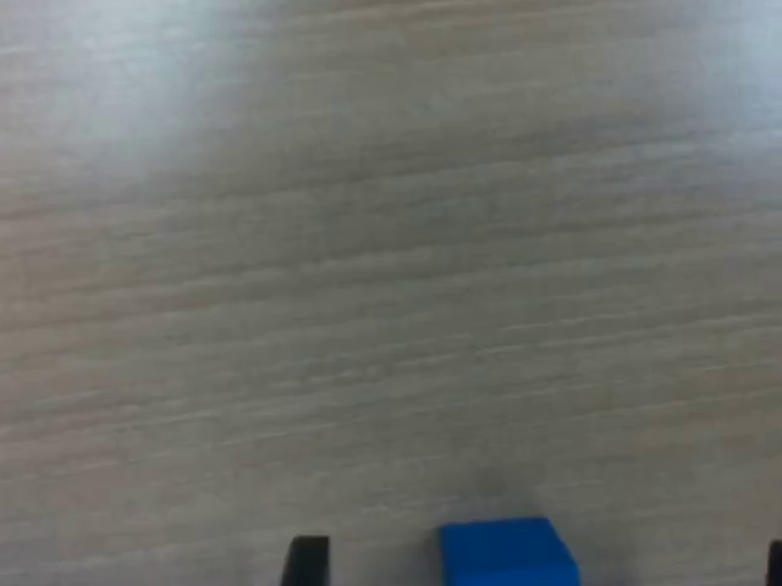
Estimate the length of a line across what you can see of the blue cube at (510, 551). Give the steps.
Real size ≈ 2.7 cm
Endpoints: (442, 551), (568, 551)
Size in pixels = 568 − 442 = 126 px
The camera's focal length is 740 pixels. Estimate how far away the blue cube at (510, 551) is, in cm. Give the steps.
Distance = focal length × real size / size in pixels = 740 × 2.7 / 126 = 15.9 cm
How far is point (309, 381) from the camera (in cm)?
17.3
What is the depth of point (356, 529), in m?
0.176
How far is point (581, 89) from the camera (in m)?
0.170
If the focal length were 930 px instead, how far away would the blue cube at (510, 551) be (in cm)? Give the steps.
Distance = focal length × real size / size in pixels = 930 × 2.7 / 126 = 19.9 cm
